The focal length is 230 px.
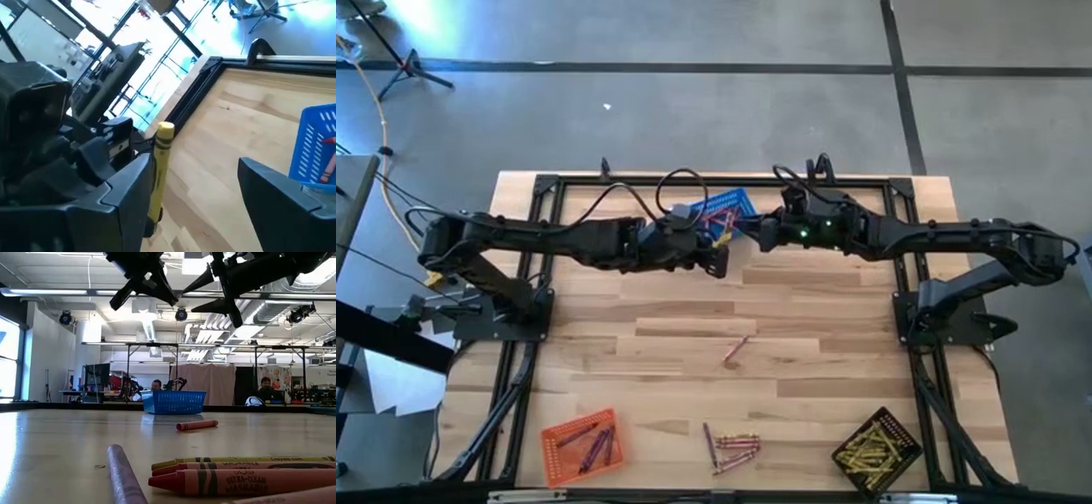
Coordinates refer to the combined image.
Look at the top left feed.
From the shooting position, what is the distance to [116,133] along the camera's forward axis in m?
0.232

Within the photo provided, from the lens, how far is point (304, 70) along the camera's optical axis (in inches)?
16.03

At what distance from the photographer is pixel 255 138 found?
41.8cm

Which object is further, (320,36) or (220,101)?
(320,36)

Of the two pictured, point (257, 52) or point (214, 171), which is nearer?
point (214, 171)

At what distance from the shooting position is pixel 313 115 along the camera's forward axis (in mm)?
301

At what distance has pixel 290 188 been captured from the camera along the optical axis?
7.2 cm

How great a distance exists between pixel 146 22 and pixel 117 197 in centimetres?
374.7

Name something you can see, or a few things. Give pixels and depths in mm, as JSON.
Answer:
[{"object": "crayon", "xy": [158, 171], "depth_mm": 124}]

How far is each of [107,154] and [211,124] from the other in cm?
38.5

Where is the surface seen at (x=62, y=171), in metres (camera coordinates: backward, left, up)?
(-0.152, 0.069, -0.030)

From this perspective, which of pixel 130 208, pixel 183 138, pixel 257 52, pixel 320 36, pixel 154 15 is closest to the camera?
pixel 130 208

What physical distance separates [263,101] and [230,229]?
255 millimetres

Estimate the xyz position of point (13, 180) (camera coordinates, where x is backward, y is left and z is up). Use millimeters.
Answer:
(-149, 99, -35)

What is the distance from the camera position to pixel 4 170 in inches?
6.02

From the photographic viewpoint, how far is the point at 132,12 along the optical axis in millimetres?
3380

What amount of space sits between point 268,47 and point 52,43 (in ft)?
9.621

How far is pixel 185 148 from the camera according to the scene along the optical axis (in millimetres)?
562
